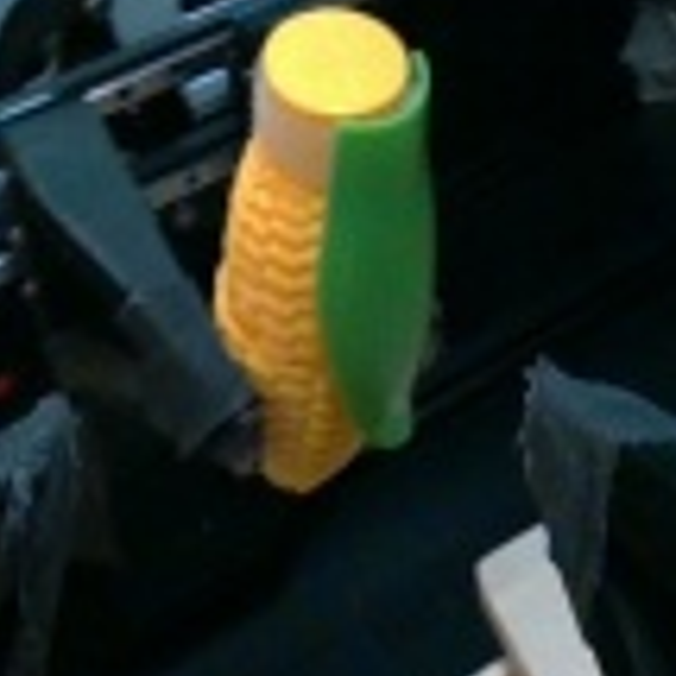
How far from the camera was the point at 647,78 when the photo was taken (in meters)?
0.639

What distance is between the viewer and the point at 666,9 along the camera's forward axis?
2.068 feet

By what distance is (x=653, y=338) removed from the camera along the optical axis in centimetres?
50.5

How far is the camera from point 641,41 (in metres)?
0.641
